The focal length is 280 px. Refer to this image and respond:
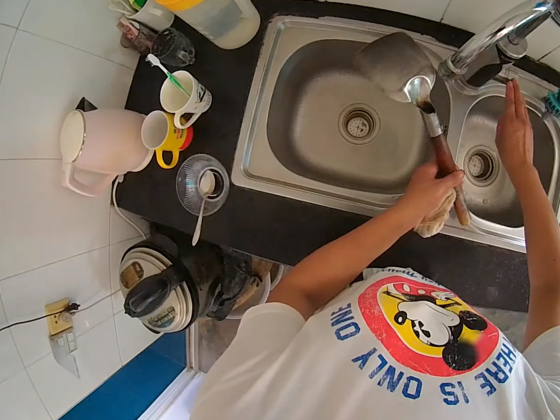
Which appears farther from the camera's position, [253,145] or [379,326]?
[253,145]

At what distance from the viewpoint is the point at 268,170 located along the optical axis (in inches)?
22.73

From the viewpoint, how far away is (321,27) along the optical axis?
0.494 m

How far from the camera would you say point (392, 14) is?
446 millimetres

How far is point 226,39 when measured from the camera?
53.4 cm

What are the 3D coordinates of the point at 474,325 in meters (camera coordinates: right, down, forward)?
(0.190, 0.120, 0.217)

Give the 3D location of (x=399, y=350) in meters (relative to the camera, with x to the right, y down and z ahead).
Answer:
(0.100, 0.125, 0.209)

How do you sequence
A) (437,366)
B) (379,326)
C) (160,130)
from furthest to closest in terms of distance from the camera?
(160,130) → (379,326) → (437,366)

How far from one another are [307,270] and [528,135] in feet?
1.362

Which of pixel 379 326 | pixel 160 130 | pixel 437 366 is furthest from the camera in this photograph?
pixel 160 130

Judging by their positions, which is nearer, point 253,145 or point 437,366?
point 437,366

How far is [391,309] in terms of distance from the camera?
0.818 feet

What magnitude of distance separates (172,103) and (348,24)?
39.1 cm

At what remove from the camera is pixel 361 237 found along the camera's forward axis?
36.5 cm

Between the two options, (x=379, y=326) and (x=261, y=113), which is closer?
(x=379, y=326)

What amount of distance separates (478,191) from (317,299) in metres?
0.534

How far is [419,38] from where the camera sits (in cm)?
44.1

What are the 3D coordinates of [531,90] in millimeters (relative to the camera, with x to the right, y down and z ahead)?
(524, -257, 380)

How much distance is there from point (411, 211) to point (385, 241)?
0.177 feet

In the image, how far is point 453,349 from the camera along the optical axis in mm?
201

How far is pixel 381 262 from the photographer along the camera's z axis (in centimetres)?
54.4

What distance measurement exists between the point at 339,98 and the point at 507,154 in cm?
46.5

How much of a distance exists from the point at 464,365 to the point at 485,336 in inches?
1.75
